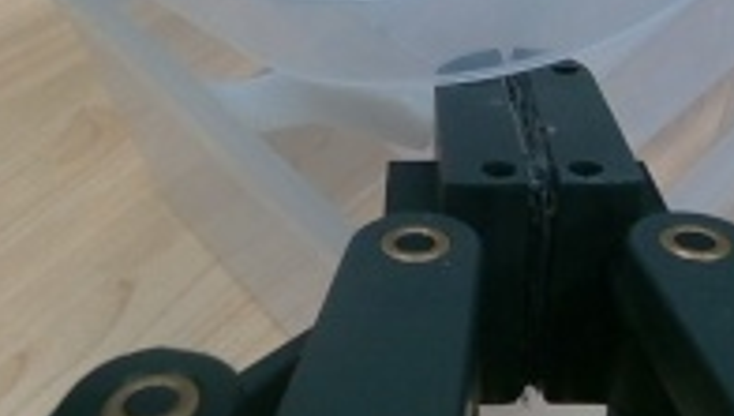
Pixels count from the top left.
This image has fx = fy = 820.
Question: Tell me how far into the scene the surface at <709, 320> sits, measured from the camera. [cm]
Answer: 6.5 cm

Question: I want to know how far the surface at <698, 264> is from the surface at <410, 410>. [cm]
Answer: 3.2 cm

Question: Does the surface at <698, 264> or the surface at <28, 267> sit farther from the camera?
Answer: the surface at <28, 267>

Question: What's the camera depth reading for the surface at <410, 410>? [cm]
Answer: 5.9 cm

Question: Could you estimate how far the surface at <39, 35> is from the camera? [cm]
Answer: 33.2 cm

